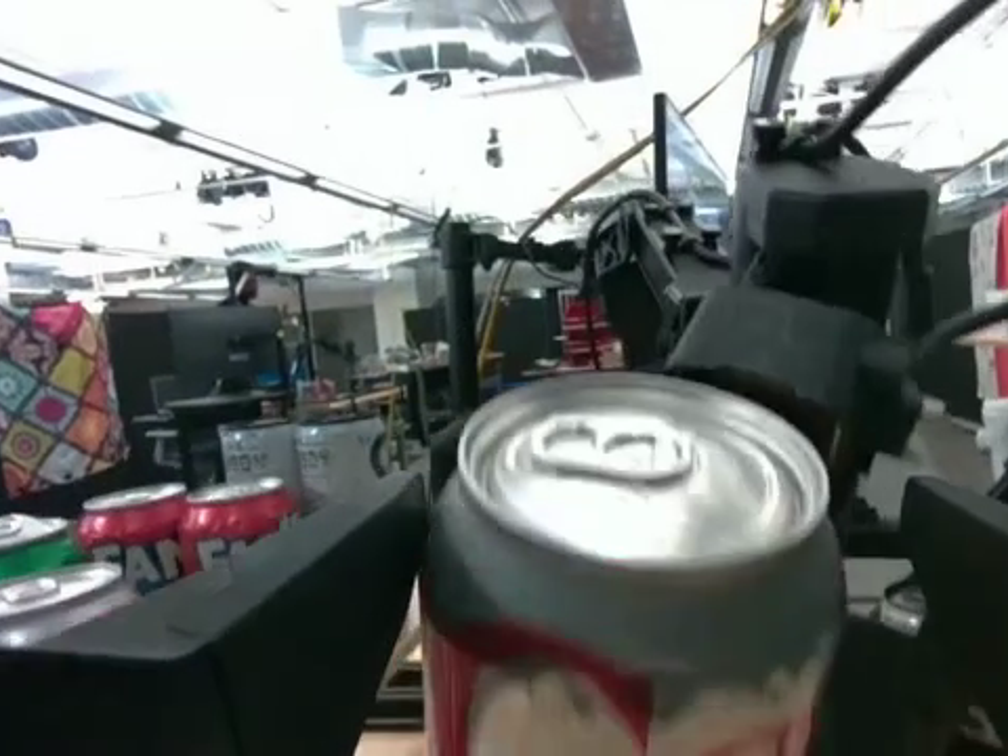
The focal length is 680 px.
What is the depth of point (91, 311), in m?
5.033
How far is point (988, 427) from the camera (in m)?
3.241
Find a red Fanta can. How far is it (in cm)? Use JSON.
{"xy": [236, 513], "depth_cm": 38.8}
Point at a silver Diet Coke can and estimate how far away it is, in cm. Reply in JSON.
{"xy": [633, 595], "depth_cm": 8.3}
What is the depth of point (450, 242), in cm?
111.8
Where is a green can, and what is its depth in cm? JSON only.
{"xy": [22, 544], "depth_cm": 32.9}
